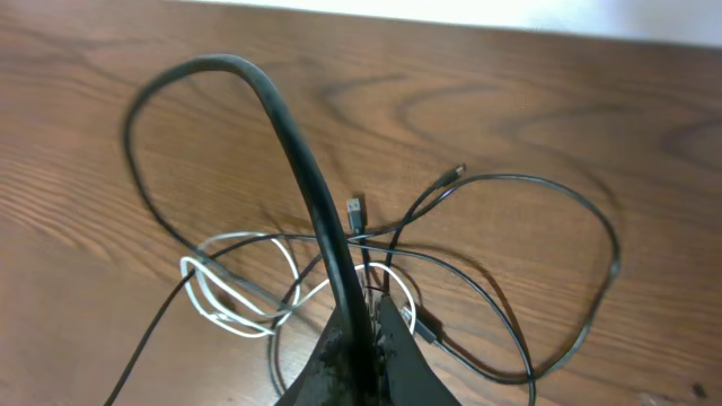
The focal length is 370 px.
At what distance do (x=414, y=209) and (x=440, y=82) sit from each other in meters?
0.134

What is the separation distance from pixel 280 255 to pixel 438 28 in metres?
0.293

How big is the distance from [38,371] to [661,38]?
75.6 cm

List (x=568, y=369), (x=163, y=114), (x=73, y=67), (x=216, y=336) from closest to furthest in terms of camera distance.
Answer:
(x=568, y=369) < (x=216, y=336) < (x=163, y=114) < (x=73, y=67)

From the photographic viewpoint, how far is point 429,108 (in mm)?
375

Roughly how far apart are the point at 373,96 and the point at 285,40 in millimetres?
136

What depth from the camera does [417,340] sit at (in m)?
0.338

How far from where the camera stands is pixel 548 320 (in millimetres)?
314

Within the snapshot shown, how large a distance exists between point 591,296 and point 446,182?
15.8 centimetres

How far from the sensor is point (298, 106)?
414mm

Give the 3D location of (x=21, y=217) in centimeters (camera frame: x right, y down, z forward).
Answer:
(-45.4, 2.1, 49.0)

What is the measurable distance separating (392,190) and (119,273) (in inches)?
13.42

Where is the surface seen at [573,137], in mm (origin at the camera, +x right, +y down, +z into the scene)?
(199, -59, 335)

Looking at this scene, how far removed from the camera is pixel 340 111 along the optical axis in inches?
15.72

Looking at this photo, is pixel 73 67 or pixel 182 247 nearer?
pixel 182 247

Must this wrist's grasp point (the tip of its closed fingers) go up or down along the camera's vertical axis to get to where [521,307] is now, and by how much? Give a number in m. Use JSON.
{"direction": "down", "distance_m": 0.059}

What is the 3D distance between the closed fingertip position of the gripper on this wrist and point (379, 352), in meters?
0.023

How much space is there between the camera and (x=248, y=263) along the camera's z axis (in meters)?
0.394

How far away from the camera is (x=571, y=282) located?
0.315 m

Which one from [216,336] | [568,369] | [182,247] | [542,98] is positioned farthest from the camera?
[182,247]

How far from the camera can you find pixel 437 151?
36.5 cm

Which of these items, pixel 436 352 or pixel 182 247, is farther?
pixel 182 247

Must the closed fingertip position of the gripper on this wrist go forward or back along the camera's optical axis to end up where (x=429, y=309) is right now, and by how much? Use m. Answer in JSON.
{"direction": "forward", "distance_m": 0.245}

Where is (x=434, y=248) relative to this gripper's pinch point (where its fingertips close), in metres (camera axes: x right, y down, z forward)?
(0.074, 0.010, 0.254)

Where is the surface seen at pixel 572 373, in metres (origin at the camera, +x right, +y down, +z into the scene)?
(0.179, 0.144, 0.303)

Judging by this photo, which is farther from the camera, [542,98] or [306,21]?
[306,21]

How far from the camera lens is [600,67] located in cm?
34.0
